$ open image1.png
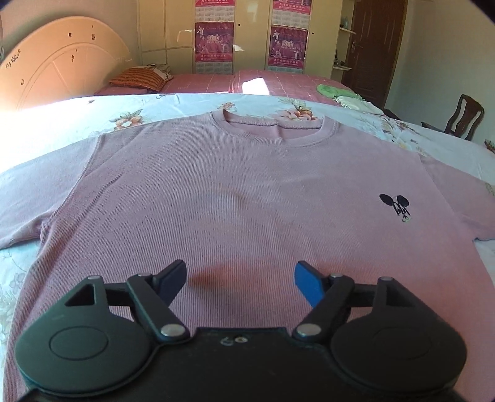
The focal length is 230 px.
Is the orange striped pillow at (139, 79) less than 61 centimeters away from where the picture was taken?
No.
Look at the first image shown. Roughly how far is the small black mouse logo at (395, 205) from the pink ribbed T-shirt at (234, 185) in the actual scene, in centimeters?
18.0 centimeters.
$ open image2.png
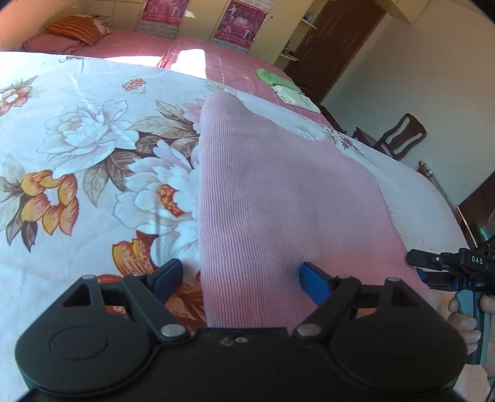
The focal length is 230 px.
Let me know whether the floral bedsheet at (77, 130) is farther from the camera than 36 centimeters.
No.
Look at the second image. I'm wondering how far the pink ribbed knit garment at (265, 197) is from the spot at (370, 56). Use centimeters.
329.1 centimeters.
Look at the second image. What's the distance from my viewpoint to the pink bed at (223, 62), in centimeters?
114.4 centimeters.
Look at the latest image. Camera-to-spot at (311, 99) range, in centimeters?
291.3 centimeters.
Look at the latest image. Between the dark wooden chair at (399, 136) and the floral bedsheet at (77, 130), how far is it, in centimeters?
263.7 centimeters.
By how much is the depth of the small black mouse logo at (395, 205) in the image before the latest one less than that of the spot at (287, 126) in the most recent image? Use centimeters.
9.2 centimeters.
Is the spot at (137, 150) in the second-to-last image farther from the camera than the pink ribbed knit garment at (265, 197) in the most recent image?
Yes.
